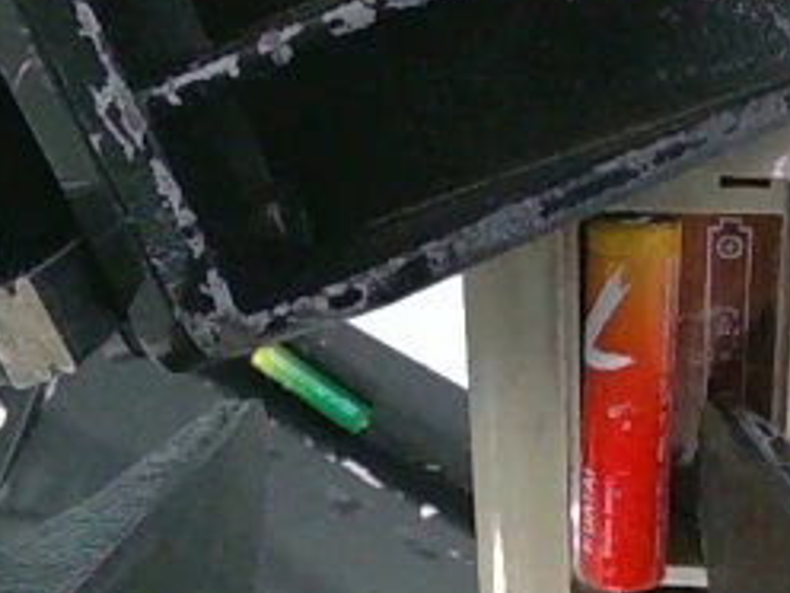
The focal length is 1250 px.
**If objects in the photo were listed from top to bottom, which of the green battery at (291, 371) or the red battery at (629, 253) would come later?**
the green battery

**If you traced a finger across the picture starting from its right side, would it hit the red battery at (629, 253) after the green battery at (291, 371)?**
no

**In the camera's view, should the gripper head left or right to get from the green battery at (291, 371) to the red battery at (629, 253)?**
right

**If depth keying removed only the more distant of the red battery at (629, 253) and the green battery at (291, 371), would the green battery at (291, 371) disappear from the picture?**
yes

